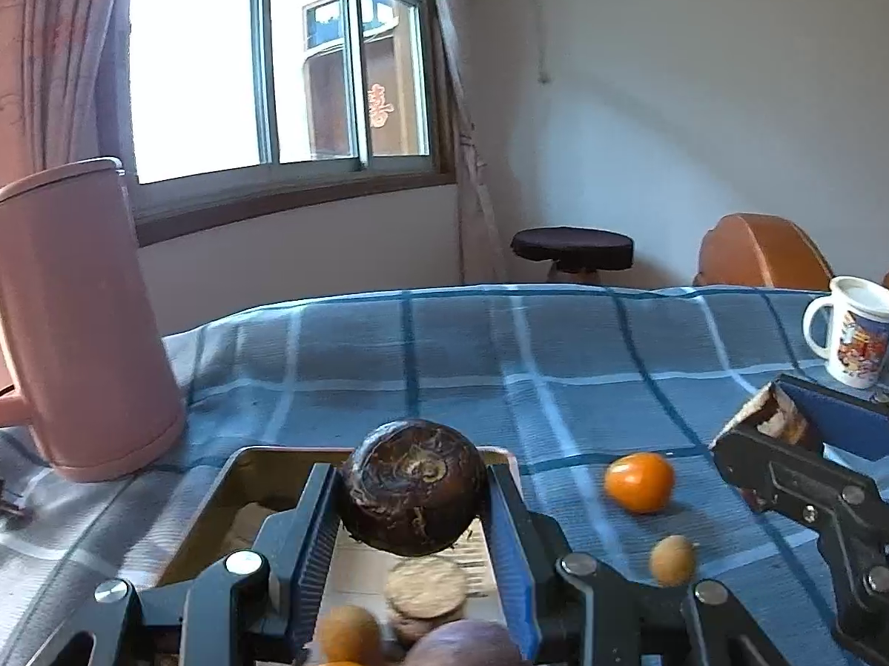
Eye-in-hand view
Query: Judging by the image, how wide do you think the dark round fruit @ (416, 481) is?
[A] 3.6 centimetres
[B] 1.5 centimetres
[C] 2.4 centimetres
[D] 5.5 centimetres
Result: A
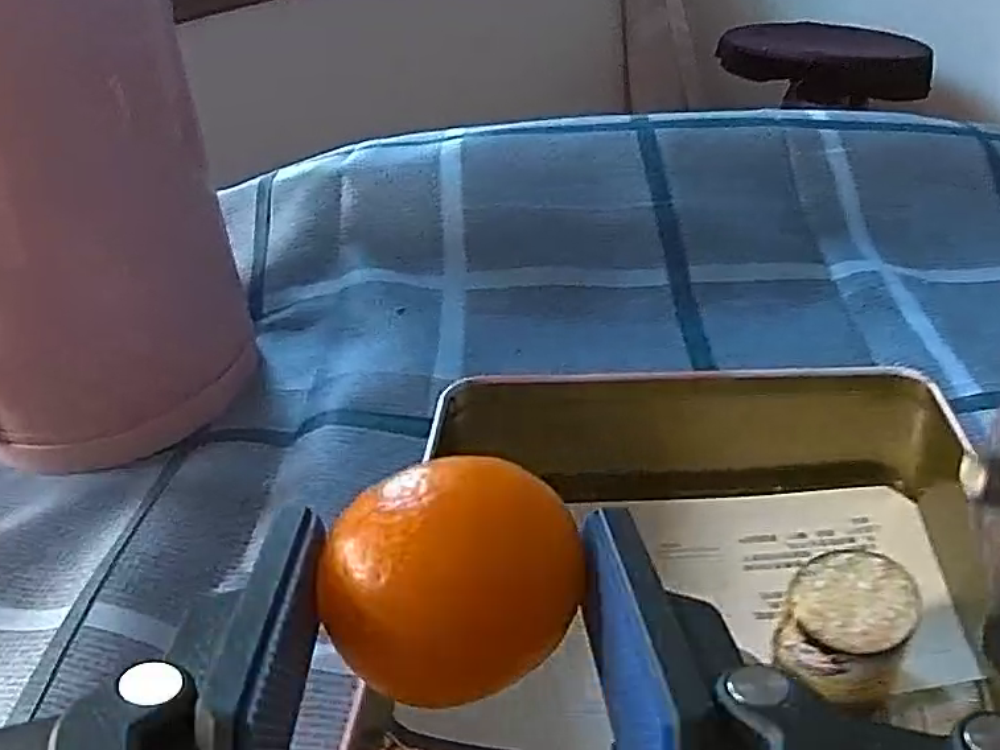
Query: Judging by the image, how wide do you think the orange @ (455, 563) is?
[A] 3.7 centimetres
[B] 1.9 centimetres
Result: A
